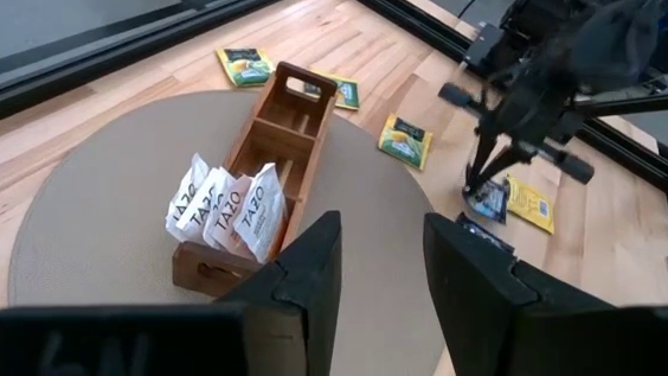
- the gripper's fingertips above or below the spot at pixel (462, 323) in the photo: Above.
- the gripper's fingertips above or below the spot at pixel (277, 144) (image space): Below.
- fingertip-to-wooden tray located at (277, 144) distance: 29.8 cm.
